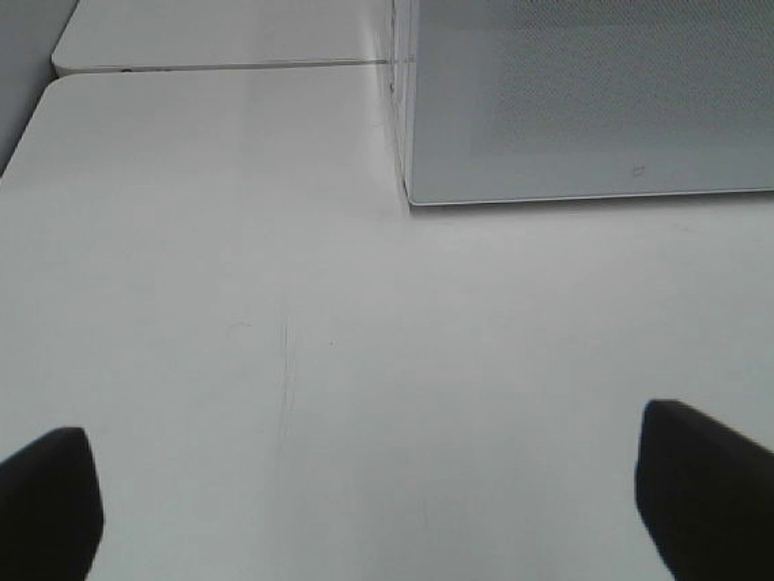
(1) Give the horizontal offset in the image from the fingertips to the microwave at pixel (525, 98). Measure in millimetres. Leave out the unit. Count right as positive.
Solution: +112
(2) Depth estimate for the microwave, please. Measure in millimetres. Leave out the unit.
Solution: 461
